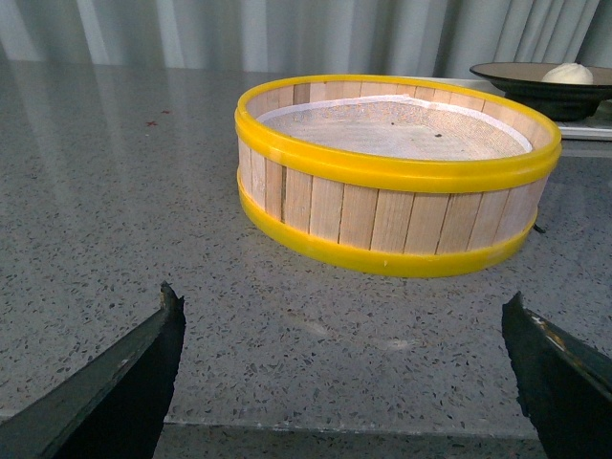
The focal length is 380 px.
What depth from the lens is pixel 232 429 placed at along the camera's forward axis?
136mm

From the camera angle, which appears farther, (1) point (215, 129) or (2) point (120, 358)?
(1) point (215, 129)

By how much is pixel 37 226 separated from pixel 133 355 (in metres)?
0.218

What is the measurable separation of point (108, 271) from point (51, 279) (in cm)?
2.8

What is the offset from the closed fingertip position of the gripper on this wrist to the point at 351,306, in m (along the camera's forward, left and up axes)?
(0.089, -0.014, -0.014)

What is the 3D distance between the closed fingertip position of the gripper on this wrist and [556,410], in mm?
52

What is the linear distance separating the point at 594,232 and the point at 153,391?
0.979 feet

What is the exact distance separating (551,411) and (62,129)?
0.471 m

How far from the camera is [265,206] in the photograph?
0.760 feet

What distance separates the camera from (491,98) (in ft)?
1.037

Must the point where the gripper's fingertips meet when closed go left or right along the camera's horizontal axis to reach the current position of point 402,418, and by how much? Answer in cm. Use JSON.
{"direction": "right", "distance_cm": 2.7}

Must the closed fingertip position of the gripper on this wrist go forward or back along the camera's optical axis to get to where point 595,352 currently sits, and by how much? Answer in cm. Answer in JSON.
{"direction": "back", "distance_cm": 2.4}

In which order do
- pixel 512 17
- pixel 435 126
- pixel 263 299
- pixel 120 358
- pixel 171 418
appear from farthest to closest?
1. pixel 512 17
2. pixel 435 126
3. pixel 263 299
4. pixel 171 418
5. pixel 120 358

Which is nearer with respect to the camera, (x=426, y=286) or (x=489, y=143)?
(x=426, y=286)

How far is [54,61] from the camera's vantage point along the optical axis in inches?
29.23

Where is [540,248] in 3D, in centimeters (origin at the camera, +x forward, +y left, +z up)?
(24.4, -15.1, -0.8)

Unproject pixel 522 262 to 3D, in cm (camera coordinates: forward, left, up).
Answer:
(22.9, -13.1, -1.7)

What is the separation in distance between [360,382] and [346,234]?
79 millimetres

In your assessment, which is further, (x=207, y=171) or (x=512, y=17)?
(x=512, y=17)

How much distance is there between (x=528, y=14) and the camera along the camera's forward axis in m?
0.648

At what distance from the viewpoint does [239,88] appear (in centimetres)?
62.4

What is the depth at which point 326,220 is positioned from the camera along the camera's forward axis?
0.675 feet

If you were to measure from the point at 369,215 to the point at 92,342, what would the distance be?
5.53 inches

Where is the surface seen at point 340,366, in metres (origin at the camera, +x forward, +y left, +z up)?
(0.159, -0.015, -0.055)

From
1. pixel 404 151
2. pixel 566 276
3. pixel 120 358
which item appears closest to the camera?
pixel 120 358

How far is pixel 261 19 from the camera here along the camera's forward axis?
2.241 ft

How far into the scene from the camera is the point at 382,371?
0.517 ft
